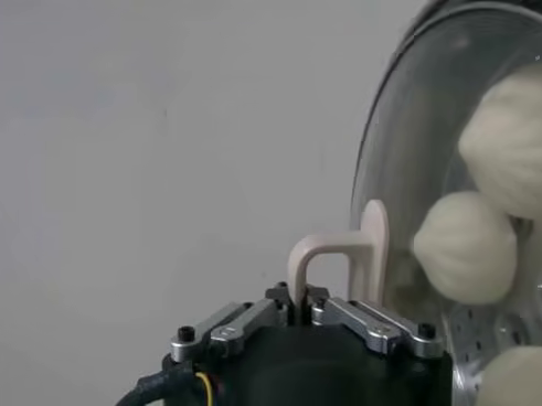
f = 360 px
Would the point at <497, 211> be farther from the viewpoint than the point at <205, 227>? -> No
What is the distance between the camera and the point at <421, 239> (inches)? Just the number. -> 9.9
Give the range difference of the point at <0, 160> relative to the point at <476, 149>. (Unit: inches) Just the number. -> 12.9
